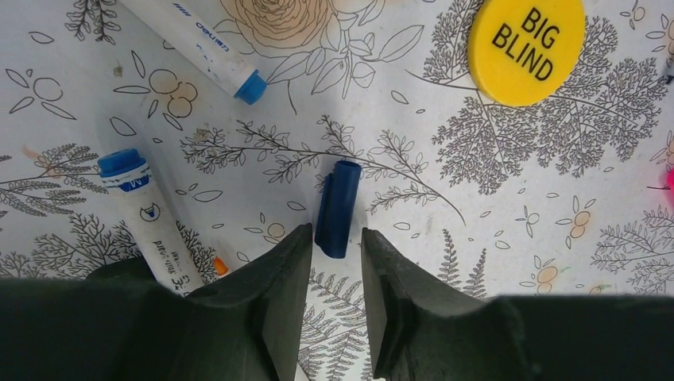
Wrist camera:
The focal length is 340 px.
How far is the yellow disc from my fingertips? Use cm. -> 11.5 cm
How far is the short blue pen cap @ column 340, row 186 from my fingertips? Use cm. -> 2.4 cm
